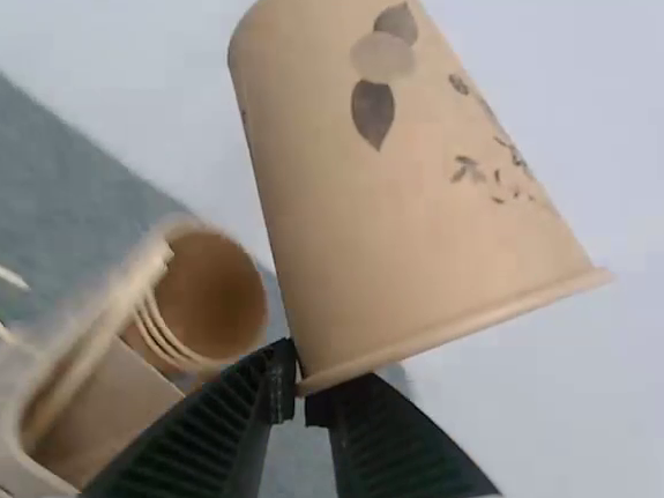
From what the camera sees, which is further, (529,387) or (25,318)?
(529,387)

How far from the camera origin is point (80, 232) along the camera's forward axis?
45.0cm

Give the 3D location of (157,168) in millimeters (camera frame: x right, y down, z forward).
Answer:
(-179, -83, 538)

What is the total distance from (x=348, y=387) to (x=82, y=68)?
0.474 m

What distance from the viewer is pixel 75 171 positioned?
48.1cm

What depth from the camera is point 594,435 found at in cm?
55.3

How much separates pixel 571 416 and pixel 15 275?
1.747 feet

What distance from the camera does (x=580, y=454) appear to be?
0.559 metres

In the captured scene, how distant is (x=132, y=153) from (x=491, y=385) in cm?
44.0

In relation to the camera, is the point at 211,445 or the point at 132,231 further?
the point at 132,231

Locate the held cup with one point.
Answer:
(400, 185)

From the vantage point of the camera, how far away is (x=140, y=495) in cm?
7.9

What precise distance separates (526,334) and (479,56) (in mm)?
276

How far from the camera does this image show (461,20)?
1.585ft

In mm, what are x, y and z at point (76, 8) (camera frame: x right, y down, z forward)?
(-219, -206, 449)

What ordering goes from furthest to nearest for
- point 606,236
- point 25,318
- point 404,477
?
point 606,236, point 25,318, point 404,477

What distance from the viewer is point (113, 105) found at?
49.9cm

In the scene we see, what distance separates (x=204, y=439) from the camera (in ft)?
0.301

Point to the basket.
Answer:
[14, 437]
